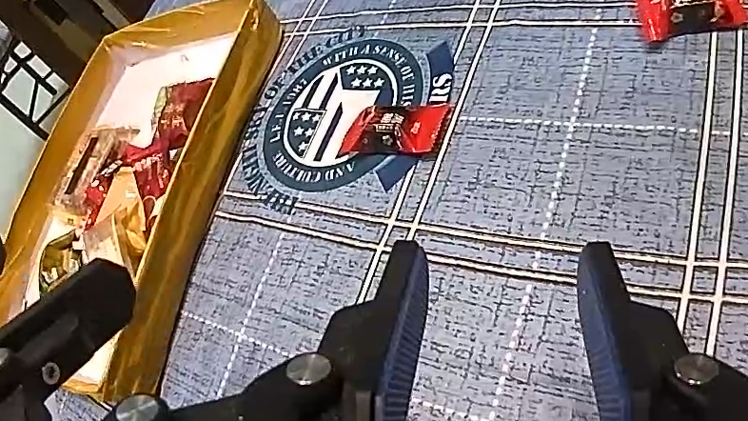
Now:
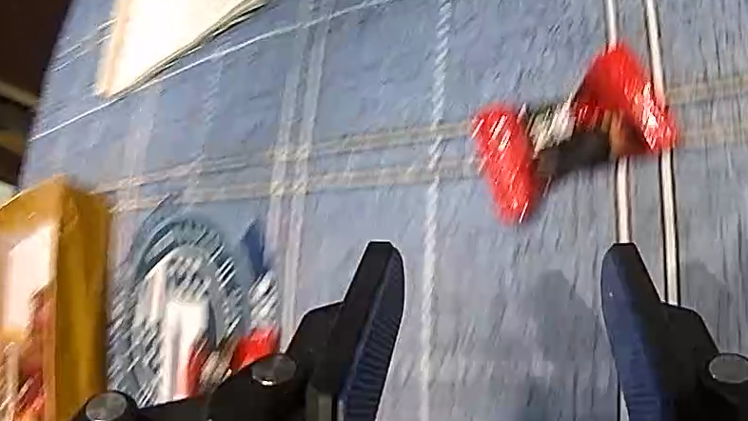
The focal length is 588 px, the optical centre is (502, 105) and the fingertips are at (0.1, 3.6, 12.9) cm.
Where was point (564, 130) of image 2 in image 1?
out of view
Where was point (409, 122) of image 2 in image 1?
out of view
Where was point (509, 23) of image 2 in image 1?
out of view
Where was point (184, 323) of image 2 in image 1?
[351, 103]
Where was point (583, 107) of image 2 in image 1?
out of view
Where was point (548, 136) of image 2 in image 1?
[681, 0]
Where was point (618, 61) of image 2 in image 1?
out of view
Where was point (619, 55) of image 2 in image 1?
out of view
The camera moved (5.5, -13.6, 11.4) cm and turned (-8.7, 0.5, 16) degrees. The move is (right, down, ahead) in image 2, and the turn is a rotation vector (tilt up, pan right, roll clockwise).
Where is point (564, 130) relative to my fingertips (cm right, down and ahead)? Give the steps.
In image 1: out of view, so can't triangulate
Estimated depth ≈ 17.6 cm
Right of the camera = (x − centre x) × depth / focal length = (564 − 502) × 17.6 / 588 = 1.9 cm
Down from the camera = (y − centre y) × depth / focal length = (130 − 105) × 17.6 / 588 = 0.7 cm
Offset = (right, down, depth) − fingertips = (1.9, 0.7, 17.6) − (0.1, 3.6, 12.9) = (1.8, -2.9, 4.7) cm
Would the fingertips close on that exact spot? no
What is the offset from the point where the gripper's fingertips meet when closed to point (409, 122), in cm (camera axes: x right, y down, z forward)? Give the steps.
In image 1: out of view, so can't triangulate
Estimated depth ≈ 22.8 cm
Right of the camera = (x − centre x) × depth / focal length = (409 − 502) × 22.8 / 588 = -3.6 cm
Down from the camera = (y − centre y) × depth / focal length = (122 − 105) × 22.8 / 588 = 0.7 cm
Offset = (right, down, depth) − fingertips = (-3.6, 0.7, 22.8) − (0.1, 3.6, 12.9) = (-3.7, -2.9, 9.9) cm
Would the fingertips close on that exact spot? no
